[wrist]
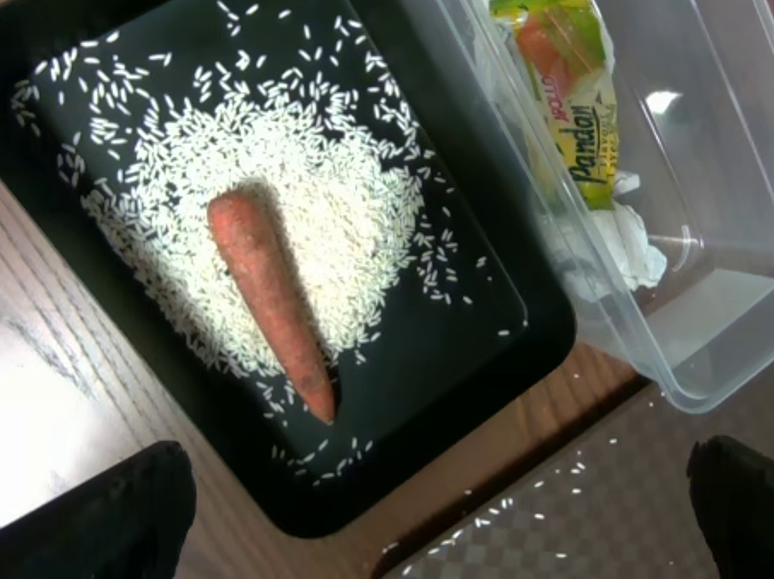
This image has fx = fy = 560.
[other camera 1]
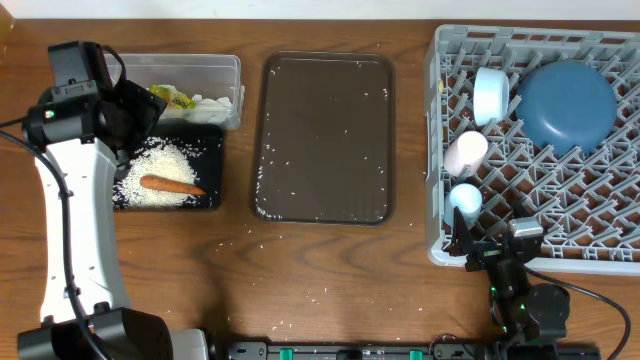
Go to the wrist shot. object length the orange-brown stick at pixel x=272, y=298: 5 in.
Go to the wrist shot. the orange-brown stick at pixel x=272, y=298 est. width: 1 in.
